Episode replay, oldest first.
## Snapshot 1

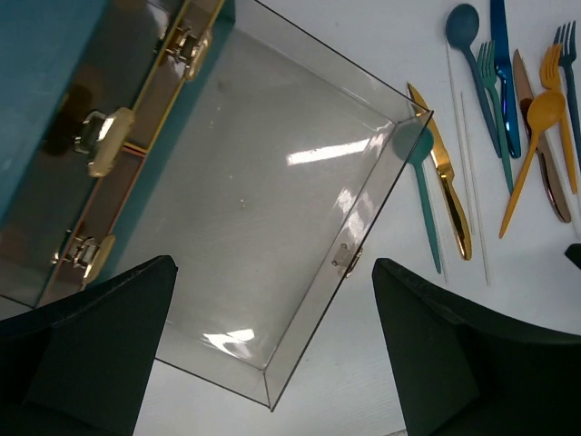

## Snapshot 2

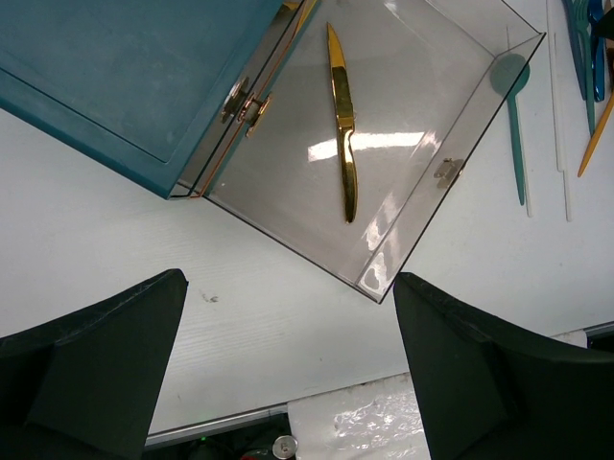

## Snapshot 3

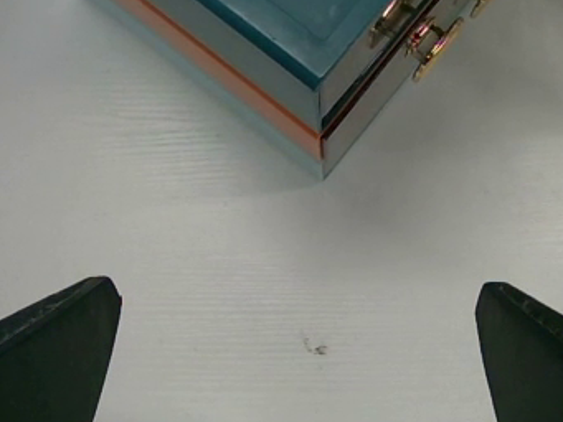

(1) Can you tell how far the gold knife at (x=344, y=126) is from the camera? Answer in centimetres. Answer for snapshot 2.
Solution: 41.2
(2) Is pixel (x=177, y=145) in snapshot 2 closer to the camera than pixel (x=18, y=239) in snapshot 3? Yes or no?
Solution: Yes.
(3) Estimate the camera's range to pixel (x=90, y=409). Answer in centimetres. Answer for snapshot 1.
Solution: 8.7
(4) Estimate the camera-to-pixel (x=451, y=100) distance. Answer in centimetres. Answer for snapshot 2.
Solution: 43.6
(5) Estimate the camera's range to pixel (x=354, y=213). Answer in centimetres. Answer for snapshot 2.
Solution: 42.5
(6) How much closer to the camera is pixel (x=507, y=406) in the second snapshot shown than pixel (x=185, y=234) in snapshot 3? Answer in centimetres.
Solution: 38.2
